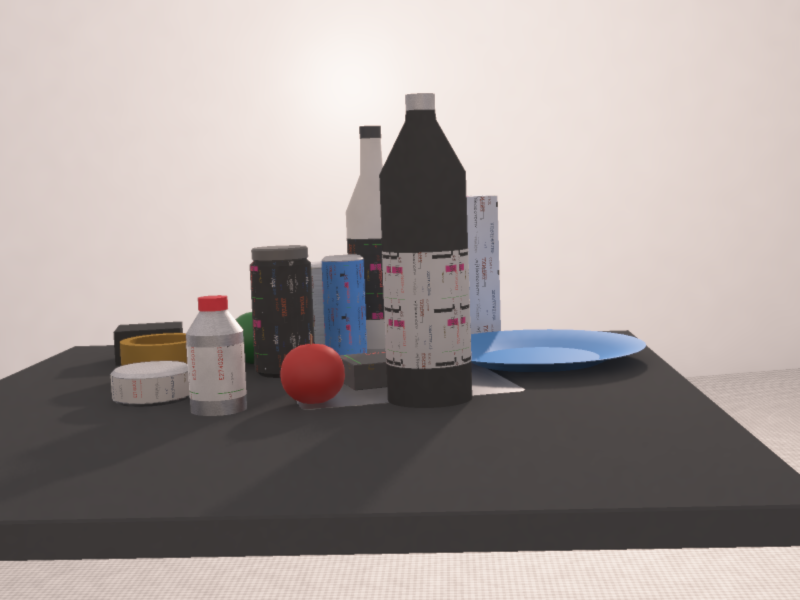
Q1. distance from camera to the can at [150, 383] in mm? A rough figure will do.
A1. about 1081 mm

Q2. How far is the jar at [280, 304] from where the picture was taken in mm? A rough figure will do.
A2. about 1203 mm

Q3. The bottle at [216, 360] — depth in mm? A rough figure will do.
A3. about 1026 mm

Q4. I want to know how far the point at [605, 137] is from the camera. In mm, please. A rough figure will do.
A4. about 5111 mm

